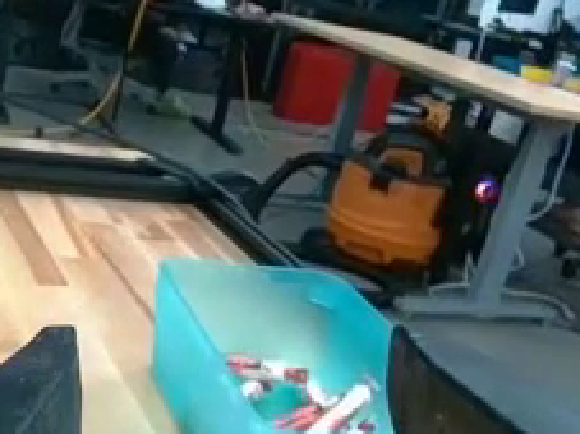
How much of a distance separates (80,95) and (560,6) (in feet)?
8.110

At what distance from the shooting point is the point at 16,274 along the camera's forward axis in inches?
22.75

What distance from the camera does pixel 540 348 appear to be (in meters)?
3.098

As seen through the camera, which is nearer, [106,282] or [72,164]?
[106,282]

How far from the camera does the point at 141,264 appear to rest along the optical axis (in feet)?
2.158

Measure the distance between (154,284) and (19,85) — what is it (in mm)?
4044

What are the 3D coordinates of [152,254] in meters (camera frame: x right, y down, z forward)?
(-0.116, 0.031, 0.683)

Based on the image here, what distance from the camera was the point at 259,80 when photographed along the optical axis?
5.351m

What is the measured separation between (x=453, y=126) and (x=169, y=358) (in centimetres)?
349.9

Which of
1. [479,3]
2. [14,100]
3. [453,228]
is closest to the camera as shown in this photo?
[453,228]

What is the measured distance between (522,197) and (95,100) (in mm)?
2470

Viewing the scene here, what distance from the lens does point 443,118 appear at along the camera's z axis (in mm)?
4089

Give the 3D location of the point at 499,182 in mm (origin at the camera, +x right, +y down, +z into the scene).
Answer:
(824, -138, 3489)

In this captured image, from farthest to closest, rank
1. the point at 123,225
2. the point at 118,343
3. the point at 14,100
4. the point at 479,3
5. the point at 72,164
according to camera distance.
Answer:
the point at 479,3
the point at 14,100
the point at 72,164
the point at 123,225
the point at 118,343

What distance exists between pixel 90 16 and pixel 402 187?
2057mm

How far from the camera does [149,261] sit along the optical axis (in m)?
0.669

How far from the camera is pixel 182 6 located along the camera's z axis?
14.579 ft

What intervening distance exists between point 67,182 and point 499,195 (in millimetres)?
2850

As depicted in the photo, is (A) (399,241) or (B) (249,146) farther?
(B) (249,146)

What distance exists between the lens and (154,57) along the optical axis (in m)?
4.708

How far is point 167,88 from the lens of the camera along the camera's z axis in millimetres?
4882

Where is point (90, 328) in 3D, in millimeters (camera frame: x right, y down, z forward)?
(-131, 72, 532)
